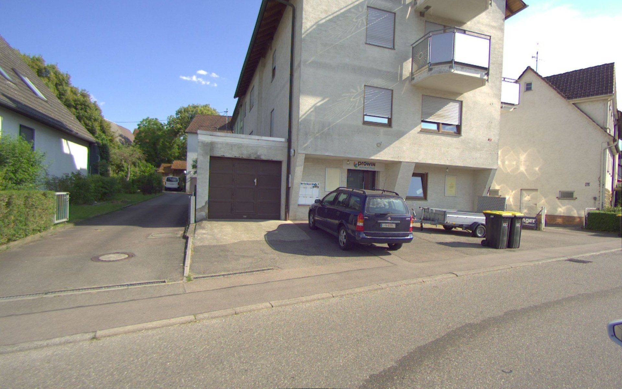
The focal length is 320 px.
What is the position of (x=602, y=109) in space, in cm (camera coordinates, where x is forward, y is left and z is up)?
(1929, -1746, 507)

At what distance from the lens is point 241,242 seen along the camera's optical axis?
799 cm

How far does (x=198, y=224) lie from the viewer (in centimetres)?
955

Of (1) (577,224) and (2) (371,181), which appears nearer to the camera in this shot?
(2) (371,181)

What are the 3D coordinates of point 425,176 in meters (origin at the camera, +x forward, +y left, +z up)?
(13.76, -4.83, 0.83)

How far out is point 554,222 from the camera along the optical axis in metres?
20.3

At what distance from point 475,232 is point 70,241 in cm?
1249

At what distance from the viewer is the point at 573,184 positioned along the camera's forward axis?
20.3 meters

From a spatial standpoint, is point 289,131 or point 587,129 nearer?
point 289,131

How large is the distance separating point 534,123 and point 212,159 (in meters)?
21.6

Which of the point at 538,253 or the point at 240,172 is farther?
the point at 240,172

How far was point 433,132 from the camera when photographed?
41.3ft

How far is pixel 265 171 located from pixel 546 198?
1971 centimetres

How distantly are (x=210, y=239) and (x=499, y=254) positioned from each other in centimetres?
747

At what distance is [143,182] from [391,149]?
2364 cm

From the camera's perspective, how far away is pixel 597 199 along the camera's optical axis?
763 inches

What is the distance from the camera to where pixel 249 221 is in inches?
417

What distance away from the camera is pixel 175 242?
7518 millimetres

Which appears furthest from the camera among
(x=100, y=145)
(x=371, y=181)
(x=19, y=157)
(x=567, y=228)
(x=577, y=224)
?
(x=100, y=145)

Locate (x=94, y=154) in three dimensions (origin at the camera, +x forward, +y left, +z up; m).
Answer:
(21.23, 14.58, 2.72)

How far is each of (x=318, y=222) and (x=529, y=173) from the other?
758 inches

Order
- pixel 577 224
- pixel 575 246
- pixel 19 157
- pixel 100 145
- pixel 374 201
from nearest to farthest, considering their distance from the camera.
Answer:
pixel 374 201
pixel 19 157
pixel 575 246
pixel 577 224
pixel 100 145

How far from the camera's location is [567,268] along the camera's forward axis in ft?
23.7
